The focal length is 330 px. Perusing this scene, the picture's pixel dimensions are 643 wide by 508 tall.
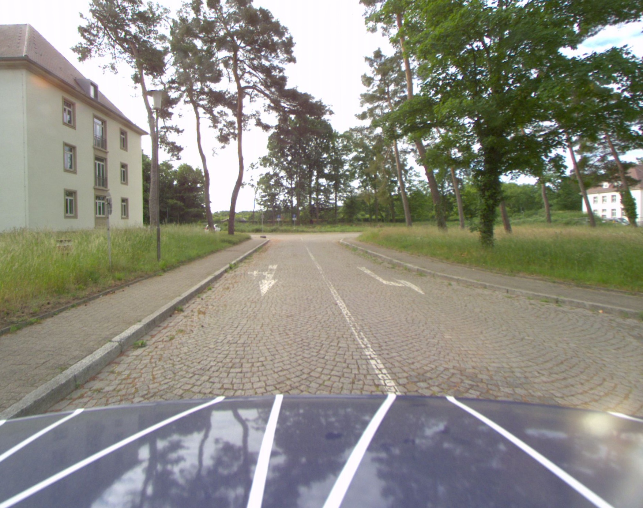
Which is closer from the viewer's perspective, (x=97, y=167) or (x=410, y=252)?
(x=410, y=252)

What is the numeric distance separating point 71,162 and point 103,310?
81.8 ft

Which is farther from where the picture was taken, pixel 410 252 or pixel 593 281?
pixel 410 252

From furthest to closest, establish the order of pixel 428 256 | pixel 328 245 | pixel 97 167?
1. pixel 97 167
2. pixel 328 245
3. pixel 428 256

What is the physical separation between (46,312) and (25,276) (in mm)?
789

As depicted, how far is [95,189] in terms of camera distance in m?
26.1

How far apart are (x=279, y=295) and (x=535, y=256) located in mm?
7341

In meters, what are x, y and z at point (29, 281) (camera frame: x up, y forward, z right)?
(-0.52, 5.54, -5.41)

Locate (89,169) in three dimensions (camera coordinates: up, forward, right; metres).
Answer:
(7.04, 25.19, -19.59)

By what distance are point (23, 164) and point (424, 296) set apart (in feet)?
81.7

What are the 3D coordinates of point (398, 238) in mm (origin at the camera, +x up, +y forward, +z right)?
(931, 19262, 4098)

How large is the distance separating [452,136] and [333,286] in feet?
31.6

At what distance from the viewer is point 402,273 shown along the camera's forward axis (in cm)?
1166

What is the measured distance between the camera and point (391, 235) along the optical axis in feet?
66.2

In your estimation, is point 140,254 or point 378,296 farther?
point 140,254

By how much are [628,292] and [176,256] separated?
11996 millimetres

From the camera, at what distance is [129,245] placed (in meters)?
9.43

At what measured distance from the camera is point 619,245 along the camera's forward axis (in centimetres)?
895

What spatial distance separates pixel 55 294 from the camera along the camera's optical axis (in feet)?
18.8

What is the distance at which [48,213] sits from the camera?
68.2ft

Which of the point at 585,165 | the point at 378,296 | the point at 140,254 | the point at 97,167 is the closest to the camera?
the point at 378,296

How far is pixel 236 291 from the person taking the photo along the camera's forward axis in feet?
26.5

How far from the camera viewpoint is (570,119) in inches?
483
